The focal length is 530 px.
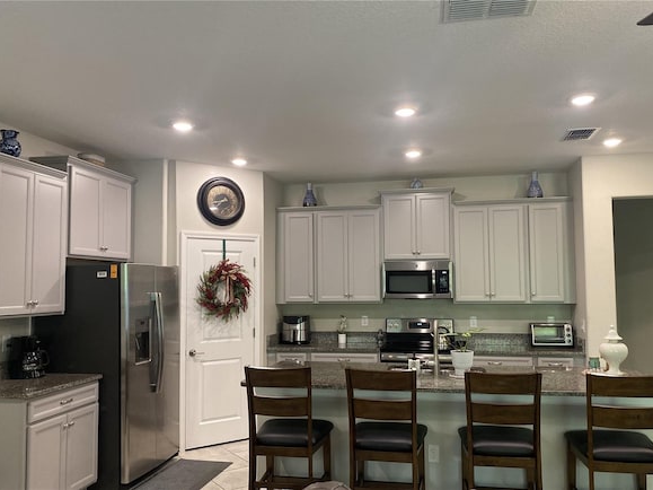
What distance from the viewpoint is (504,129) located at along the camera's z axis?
13.8ft

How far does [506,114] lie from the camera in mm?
3833

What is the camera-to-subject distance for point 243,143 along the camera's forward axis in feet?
15.2

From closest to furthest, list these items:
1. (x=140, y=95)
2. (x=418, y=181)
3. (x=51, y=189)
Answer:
(x=140, y=95)
(x=51, y=189)
(x=418, y=181)

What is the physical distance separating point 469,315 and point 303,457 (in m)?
3.24

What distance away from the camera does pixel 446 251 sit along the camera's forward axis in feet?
18.8

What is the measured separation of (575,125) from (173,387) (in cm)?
406

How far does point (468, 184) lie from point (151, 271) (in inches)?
142

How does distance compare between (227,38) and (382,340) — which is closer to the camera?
(227,38)

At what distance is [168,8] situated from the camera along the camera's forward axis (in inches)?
92.9

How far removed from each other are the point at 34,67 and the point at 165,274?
2.15 m

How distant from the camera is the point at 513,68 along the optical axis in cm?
300

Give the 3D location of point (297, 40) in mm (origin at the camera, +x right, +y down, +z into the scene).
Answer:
(-147, -1031, 2666)

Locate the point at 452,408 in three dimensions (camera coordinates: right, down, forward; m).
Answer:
(0.82, 1.06, 3.42)

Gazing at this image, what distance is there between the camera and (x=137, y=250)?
5.13 m

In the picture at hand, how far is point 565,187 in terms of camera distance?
5.78 meters

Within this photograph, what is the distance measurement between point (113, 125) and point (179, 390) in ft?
8.02

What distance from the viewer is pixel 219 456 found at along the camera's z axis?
4.85 m

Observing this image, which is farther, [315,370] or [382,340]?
[382,340]

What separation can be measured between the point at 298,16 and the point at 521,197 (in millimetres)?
4221

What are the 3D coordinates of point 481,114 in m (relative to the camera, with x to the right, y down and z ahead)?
(1.13, -0.95, 3.83)

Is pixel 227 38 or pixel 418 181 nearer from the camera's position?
pixel 227 38

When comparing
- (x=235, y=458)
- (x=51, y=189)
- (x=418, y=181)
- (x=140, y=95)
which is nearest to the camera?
(x=140, y=95)
